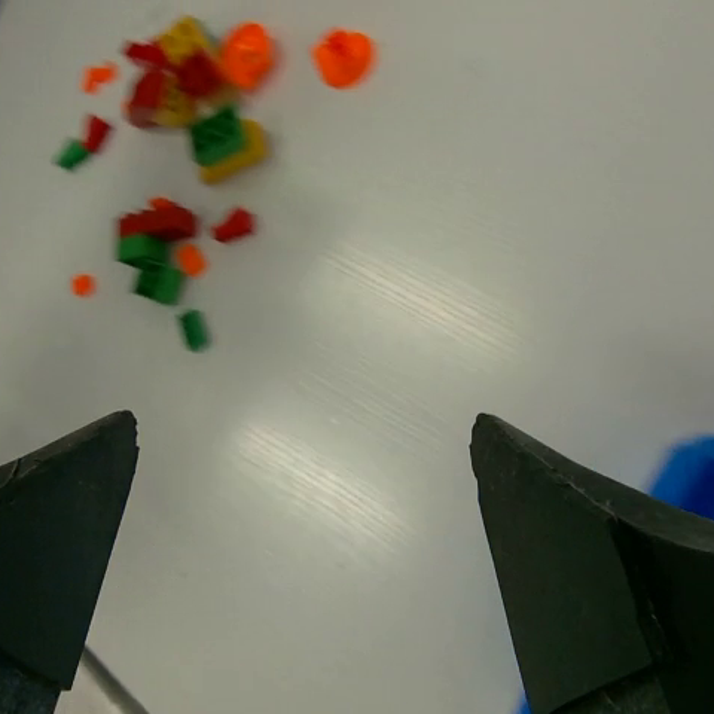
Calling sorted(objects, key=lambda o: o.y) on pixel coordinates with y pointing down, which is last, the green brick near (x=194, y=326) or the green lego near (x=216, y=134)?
The green brick
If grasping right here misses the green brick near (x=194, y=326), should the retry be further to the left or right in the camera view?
Left
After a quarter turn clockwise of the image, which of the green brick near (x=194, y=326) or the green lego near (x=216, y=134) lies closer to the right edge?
The green lego
